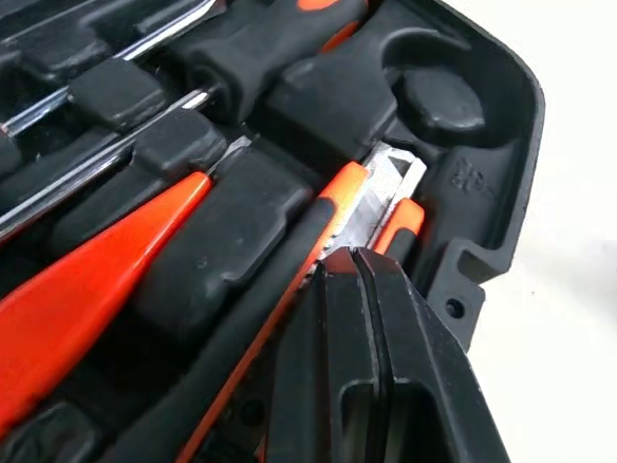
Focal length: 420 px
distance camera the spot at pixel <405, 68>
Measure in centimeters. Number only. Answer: 14.3
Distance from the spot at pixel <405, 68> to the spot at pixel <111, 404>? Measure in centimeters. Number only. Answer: 13.1
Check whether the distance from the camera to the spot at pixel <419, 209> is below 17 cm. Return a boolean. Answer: true
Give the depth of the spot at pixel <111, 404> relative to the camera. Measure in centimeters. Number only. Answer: 7.5
